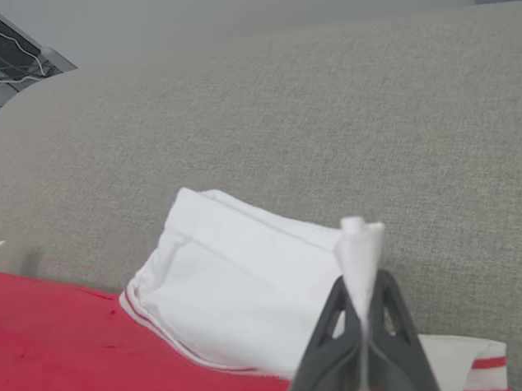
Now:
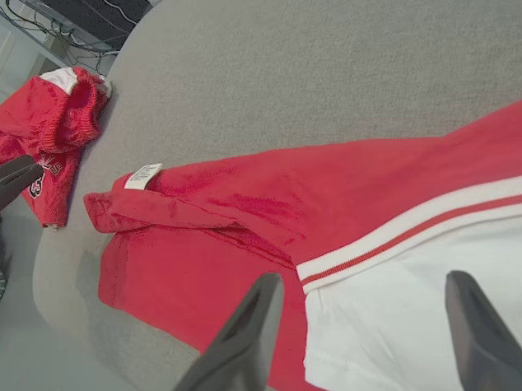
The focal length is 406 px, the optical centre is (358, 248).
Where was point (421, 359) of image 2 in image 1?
out of view
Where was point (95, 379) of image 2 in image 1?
out of view
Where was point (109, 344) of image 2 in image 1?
out of view
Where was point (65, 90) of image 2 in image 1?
out of view
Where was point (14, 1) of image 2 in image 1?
out of view
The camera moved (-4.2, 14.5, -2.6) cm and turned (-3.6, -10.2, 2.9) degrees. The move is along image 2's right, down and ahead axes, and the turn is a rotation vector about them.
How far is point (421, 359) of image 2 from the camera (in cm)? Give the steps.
Match in image 1: out of view, so can't triangulate
Depth by eye ~ 17.3 cm
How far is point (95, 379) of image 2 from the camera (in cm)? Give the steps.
Match in image 1: out of view, so can't triangulate
Depth by eye ~ 103.9 cm
